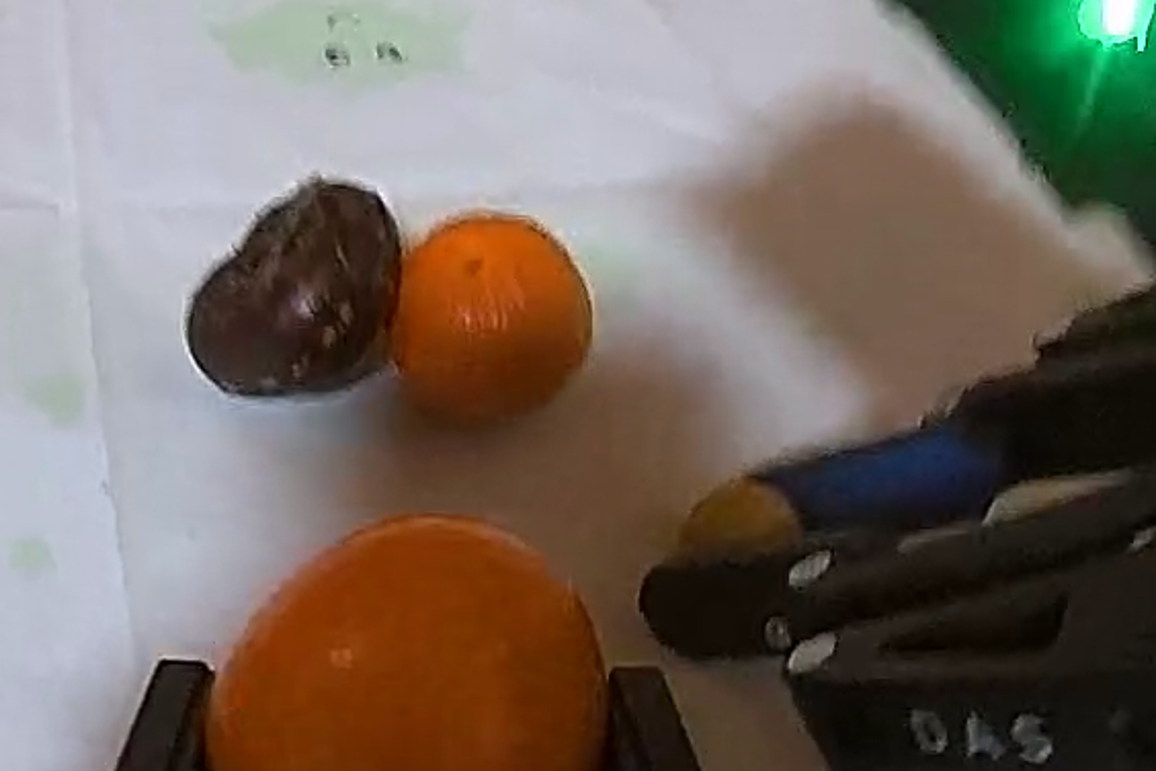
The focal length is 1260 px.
**Is the dark fruit seen at [292, 318] small enough across to fit a 5 centimetres opening?**
Yes.

**From this vantage point, how far off is the dark fruit seen at [292, 318]? [cm] Number only.**
22.6

